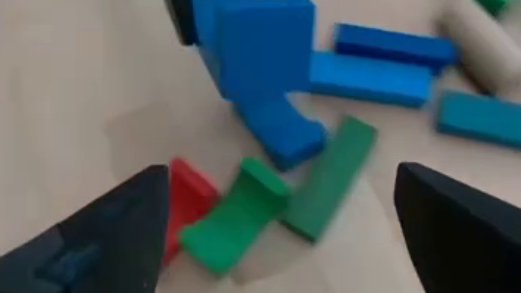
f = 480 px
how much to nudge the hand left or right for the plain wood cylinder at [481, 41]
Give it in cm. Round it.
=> right 14
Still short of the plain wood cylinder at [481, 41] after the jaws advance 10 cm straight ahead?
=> yes
